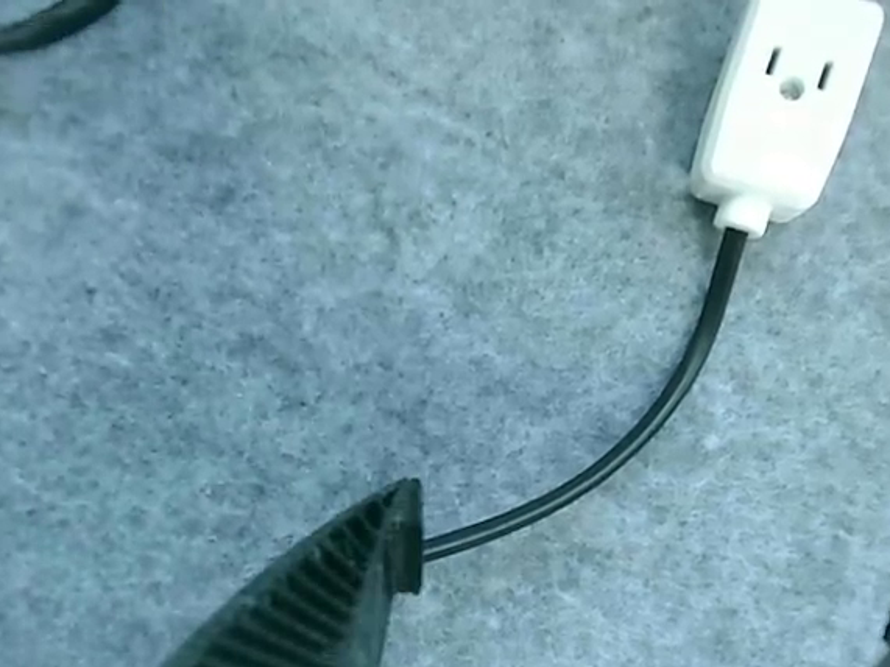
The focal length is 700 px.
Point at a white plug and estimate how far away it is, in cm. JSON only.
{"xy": [795, 70], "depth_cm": 15.4}
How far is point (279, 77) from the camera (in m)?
0.169
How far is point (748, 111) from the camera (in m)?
0.155
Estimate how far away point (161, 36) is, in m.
0.168
